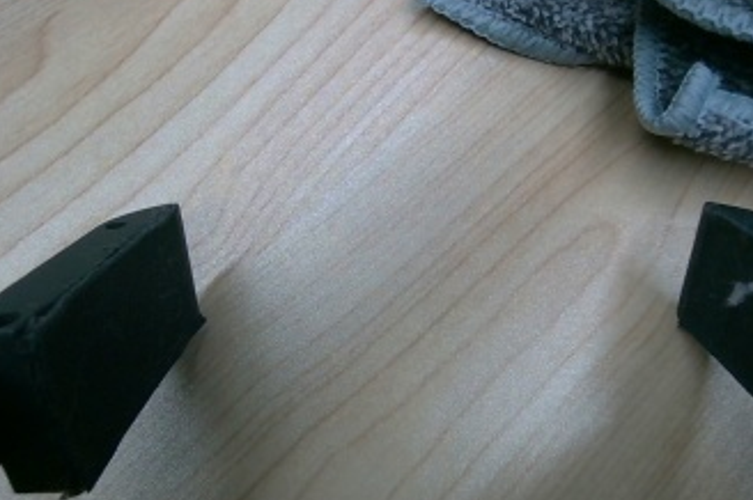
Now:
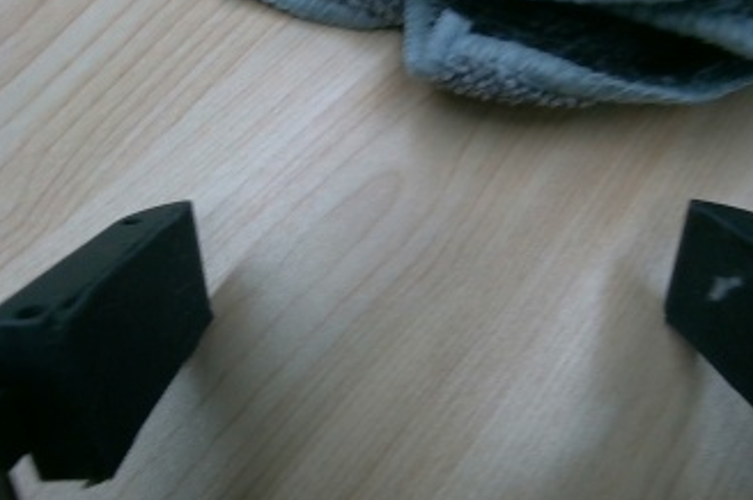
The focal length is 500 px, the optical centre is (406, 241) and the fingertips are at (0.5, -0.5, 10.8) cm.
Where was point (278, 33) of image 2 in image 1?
[474, 61]
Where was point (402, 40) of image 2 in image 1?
[628, 85]
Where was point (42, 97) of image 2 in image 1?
[233, 111]
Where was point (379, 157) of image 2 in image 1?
[591, 204]
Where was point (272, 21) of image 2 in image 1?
[466, 48]
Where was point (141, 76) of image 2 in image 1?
[334, 97]
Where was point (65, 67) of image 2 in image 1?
[252, 83]
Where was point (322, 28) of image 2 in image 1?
[520, 60]
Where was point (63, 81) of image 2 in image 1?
[252, 97]
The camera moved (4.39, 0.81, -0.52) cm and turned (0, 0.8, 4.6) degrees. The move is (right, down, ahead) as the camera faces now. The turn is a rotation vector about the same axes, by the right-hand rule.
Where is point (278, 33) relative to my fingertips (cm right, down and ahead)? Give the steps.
Same point in image 1: (474, 61)
Lens distortion: small
Without the rotation = (474, 61) rotated by (0, -0.8, -4.6) degrees = (452, 57)
Parallax in x = 452 - 278 = 174 px
Pixels from centre = 452 - 406 = 46 px
Depth = (focal length × move right - pixels from centre × move ahead) / parallax = (500 × 4.39 - 46 × (-0.52)) / 174 = (2195 - (-23.92)) / 174 = 2218.92 / 174 = 12.8 cm
Right of the camera = (x - centre x) × depth / focal length = (278 - 406) × 12.8 / 500 = -3.3 cm
Down from the camera = (y - centre y) × depth / focal length = (33 - 241) × 12.8 / 500 = -5.3 cm
Offset = (right, down, depth) - fingertips = (-3.3, -5.3, 12.8) - (0.5, -0.5, 10.8) = (-3.8, -4.8, 2.0) cm
If I closed now, would that point be between the fingertips? no
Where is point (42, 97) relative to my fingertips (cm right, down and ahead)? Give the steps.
Same point in image 1: (233, 111)
Lens distortion: small
Without the rotation = (233, 111) rotated by (0, -0.8, -4.6) degrees = (215, 125)
Parallax in x = 215 - 42 = 173 px
Pixels from centre = 215 - 406 = -191 px
Depth = (focal length × move right - pixels from centre × move ahead) / parallax = (500 × 4.39 - (-191) × (-0.52)) / 173 = (2195 - 99.32) / 173 = 2095.68 / 173 = 12.1 cm
Right of the camera = (x - centre x) × depth / focal length = (42 - 406) × 12.1 / 500 = -8.8 cm
Down from the camera = (y - centre y) × depth / focal length = (97 - 241) × 12.1 / 500 = -3.5 cm
Offset = (right, down, depth) - fingertips = (-8.8, -3.5, 12.1) - (0.5, -0.5, 10.8) = (-9.3, -3.0, 1.3) cm
If I closed now, would that point be between the fingertips? no
